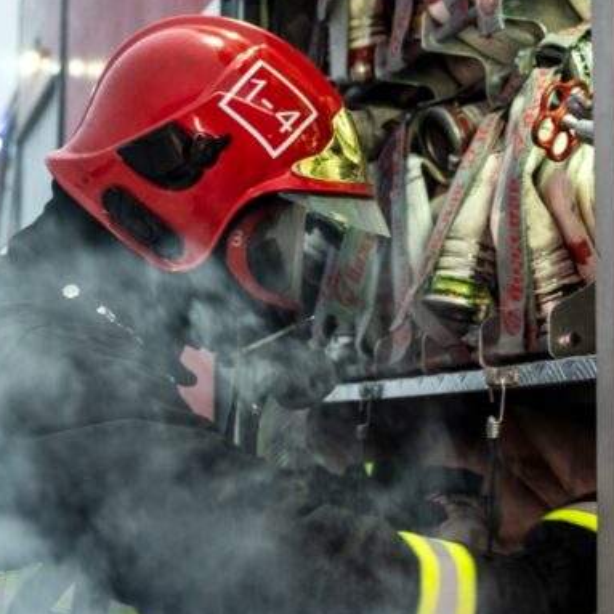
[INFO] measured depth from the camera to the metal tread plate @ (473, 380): 1741 mm
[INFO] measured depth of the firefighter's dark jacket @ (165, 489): 1345 mm
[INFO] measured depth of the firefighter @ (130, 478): 1352 mm
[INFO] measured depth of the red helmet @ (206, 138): 1635 mm
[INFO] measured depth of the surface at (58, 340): 1410 mm
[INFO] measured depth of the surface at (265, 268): 1724 mm
